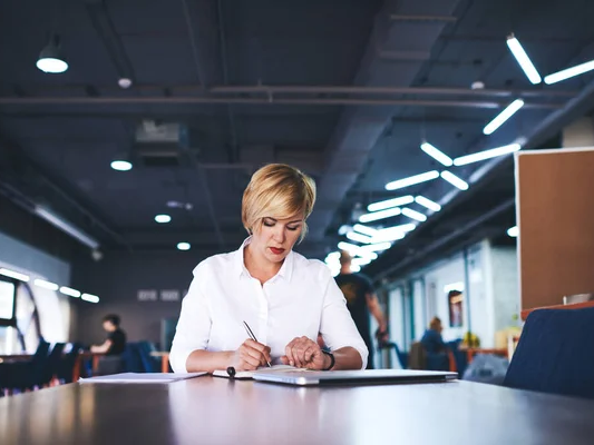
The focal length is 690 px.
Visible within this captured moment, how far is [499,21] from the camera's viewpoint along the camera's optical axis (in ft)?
21.5

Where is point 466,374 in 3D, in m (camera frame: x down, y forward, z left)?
(1.40, 6.34, -1.55)

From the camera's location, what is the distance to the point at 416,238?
16792 mm

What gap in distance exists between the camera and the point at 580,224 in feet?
9.53

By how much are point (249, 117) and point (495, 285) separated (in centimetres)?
789

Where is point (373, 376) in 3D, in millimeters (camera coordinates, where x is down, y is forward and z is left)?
(324, 1448, -161)

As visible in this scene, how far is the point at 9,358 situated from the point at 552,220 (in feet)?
25.8

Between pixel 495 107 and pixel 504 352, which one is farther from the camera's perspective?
pixel 504 352

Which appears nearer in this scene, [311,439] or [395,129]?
[311,439]

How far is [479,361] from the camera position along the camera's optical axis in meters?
6.46

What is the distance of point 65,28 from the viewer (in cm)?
666

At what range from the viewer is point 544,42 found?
708cm

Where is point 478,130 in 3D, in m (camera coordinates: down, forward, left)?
(-1.29, 9.73, -2.56)

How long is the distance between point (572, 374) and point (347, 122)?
24.1 ft

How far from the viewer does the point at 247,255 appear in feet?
7.58

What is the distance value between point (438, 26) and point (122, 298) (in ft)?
44.7

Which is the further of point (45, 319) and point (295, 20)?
point (45, 319)

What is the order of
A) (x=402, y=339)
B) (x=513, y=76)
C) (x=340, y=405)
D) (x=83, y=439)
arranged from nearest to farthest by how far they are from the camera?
(x=83, y=439) → (x=340, y=405) → (x=513, y=76) → (x=402, y=339)

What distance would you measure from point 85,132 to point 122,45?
9.85ft

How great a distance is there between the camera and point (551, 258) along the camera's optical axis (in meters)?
2.89

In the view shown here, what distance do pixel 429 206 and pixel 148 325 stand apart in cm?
957

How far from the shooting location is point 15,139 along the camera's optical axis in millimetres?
9979

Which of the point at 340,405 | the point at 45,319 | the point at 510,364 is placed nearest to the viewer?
the point at 340,405
